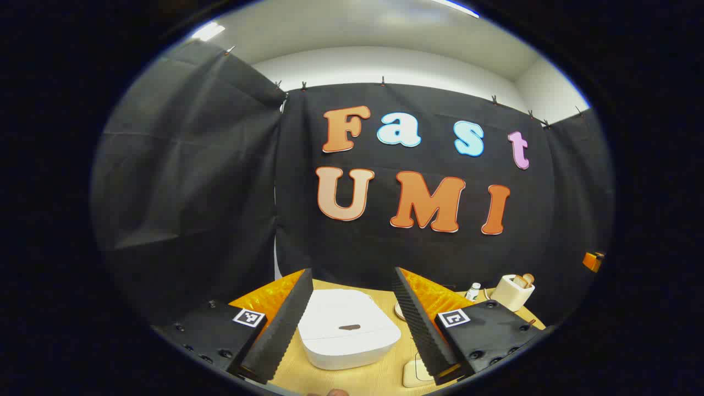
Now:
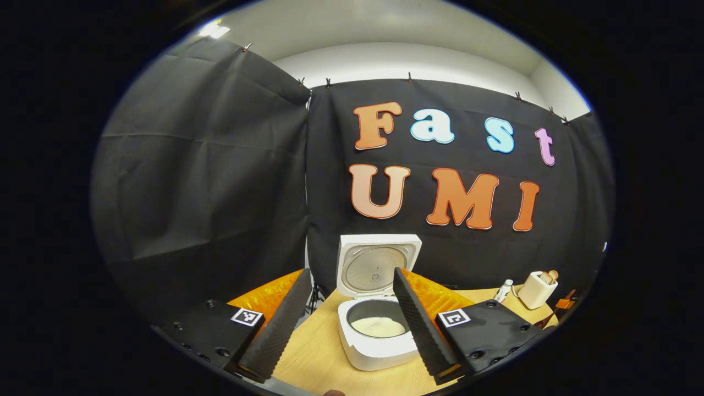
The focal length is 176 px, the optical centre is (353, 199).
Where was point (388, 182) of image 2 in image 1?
[352, 184]
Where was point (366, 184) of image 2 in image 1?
[331, 186]
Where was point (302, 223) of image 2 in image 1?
[269, 223]
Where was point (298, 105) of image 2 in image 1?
[272, 108]
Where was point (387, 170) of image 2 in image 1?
[352, 173]
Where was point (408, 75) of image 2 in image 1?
[381, 79]
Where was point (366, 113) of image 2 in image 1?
[335, 117]
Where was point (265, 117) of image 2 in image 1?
[238, 119]
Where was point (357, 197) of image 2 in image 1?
[322, 199]
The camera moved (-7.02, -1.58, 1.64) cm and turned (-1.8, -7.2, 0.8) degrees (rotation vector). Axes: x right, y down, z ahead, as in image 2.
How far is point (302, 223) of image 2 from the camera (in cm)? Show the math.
Same point in image 1: (269, 223)
Lens distortion: too large to triangulate
Depth ≈ 98.9 cm
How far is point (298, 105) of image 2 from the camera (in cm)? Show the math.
Same point in image 1: (272, 108)
Lens distortion: too large to triangulate
Depth ≈ 94.4 cm
